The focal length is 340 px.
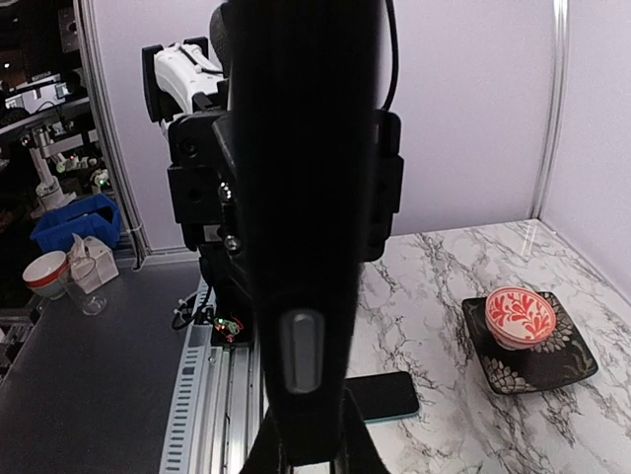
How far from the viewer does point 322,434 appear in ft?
0.200

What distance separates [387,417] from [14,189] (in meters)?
3.351

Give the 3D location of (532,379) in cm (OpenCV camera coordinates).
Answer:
(31.3, 20.1, 37.0)

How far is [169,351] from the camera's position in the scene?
0.497 meters

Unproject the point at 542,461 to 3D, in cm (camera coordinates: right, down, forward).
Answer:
(28.4, 27.3, 27.7)

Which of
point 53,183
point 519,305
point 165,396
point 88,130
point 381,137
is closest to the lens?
point 381,137

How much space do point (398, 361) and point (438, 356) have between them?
60 millimetres

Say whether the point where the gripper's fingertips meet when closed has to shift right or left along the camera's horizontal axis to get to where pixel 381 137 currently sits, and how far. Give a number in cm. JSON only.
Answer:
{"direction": "right", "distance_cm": 3.2}

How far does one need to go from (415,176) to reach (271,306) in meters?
0.749

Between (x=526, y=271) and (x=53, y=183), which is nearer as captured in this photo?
(x=526, y=271)

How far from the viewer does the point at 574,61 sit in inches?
22.02

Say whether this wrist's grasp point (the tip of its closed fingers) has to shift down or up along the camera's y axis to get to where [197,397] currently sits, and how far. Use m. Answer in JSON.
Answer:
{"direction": "down", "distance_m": 0.174}

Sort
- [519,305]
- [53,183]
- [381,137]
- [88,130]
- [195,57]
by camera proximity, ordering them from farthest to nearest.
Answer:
[53,183] > [88,130] > [519,305] > [195,57] > [381,137]

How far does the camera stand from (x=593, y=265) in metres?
0.571

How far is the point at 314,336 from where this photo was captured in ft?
0.159

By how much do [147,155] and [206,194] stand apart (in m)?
0.607

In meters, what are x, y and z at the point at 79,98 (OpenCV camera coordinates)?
(-0.556, -0.332, 0.656)

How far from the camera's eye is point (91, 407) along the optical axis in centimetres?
39.2

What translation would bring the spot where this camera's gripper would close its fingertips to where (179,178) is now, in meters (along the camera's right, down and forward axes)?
(-0.055, -0.075, 0.042)

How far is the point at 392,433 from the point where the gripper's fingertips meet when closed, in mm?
340

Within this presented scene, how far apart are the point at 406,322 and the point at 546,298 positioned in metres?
0.259

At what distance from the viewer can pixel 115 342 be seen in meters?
0.511

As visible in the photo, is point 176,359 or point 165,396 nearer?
point 165,396

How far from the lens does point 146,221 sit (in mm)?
721

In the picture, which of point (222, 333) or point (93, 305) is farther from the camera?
point (93, 305)

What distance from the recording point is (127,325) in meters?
0.549

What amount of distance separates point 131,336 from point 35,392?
21.3cm
